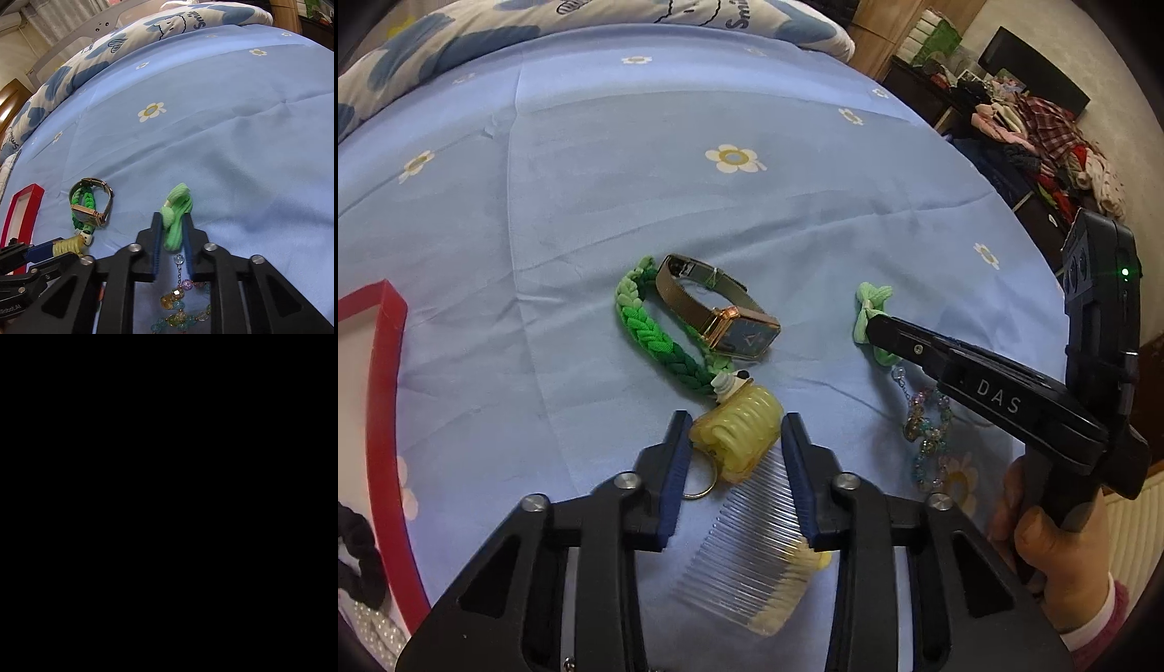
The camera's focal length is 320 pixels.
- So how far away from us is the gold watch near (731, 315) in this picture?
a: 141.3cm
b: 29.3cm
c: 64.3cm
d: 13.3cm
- d
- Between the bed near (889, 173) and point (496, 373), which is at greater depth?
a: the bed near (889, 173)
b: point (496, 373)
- a
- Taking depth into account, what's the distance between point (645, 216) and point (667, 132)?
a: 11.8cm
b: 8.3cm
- a
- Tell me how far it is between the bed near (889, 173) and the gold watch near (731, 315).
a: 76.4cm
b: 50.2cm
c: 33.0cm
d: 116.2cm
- c
